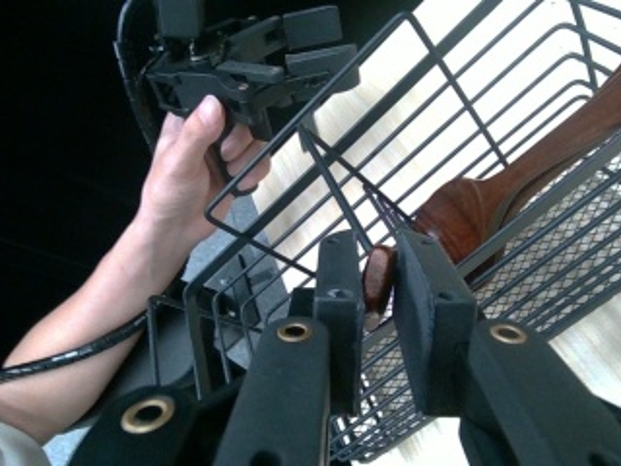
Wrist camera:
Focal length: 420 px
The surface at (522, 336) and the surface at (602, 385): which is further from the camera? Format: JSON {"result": "surface at (602, 385)"}
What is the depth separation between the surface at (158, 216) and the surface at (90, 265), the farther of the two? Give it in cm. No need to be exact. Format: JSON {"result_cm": 81}
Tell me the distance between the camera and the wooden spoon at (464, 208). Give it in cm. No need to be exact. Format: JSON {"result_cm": 18}
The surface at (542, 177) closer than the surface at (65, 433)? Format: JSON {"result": true}
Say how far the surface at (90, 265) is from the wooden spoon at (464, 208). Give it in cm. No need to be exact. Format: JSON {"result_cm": 113}
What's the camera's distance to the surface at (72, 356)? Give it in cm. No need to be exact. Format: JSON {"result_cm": 35}
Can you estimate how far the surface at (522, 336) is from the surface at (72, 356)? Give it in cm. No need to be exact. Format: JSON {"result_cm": 37}
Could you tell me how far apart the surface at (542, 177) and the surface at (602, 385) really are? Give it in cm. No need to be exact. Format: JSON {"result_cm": 12}
